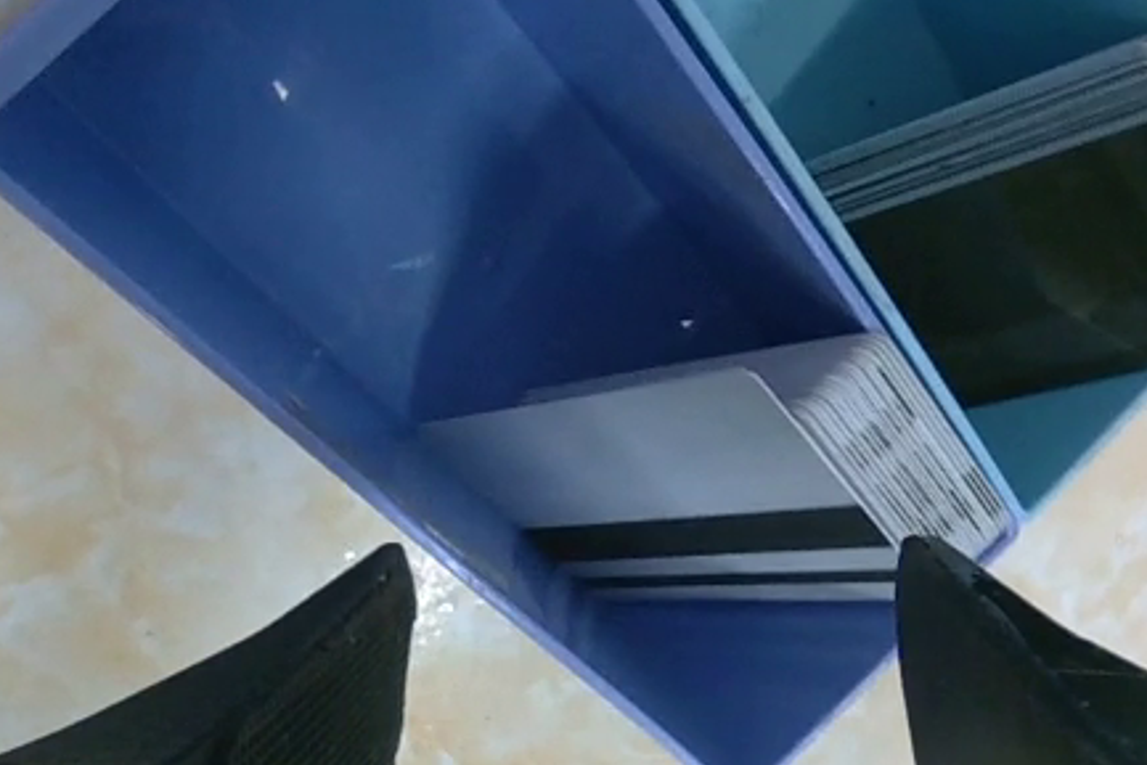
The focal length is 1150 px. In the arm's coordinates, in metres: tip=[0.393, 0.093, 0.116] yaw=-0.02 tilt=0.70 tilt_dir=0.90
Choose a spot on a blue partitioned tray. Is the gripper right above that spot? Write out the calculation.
Blue partitioned tray: at (319, 125)
Where the gripper would land: (452, 378)
Error right in the picture ≈ -0.021 m
Error up in the picture ≈ 0.051 m
Picture right, in the arm's axes = (cos(yaw), sin(yaw)) = (cos(-0.02), sin(-0.02)) = (1.000, -0.020)
Picture up, in the arm's axes = (-sin(yaw), cos(yaw)) = (0.020, 1.000)
Move = error right * picture right + error up * picture up = -0.021 * (1.000, -0.020) + 0.051 * (0.020, 1.000) = (-0.020, 0.051) m
Target = tip + move = (0.393, 0.093) + (-0.020, 0.051) = (0.373, 0.144) m
Distance to move = sqrt((-0.020)^2 + 0.051^2) = 0.055 m
Lined up (within 0.02 m)? 0.055 >= 0.02, so no
